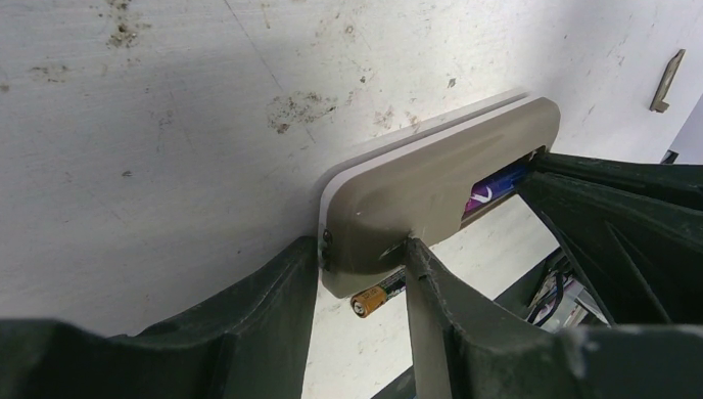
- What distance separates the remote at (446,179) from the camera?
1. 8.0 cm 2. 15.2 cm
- 2. 15.2 cm
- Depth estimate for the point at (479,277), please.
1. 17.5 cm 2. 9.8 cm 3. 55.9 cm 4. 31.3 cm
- 4. 31.3 cm
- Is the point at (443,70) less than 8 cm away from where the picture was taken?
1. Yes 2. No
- 2. No
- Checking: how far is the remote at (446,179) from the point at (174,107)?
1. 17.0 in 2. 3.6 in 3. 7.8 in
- 2. 3.6 in
